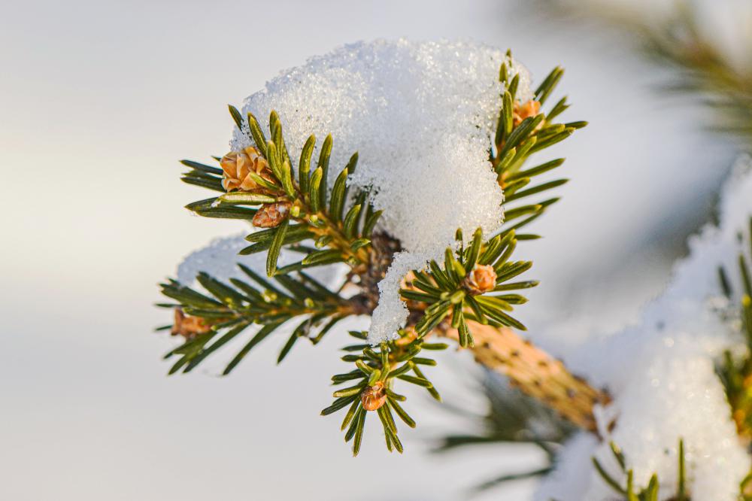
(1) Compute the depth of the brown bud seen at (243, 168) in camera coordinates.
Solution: The depth is 0.162 m.
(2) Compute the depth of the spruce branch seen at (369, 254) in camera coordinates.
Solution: The depth is 0.190 m.
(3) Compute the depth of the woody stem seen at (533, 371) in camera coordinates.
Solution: The depth is 0.214 m.
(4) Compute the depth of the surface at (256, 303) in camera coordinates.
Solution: The depth is 0.198 m.
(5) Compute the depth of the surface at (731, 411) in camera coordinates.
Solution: The depth is 0.224 m.
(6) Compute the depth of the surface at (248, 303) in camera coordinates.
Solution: The depth is 0.200 m.
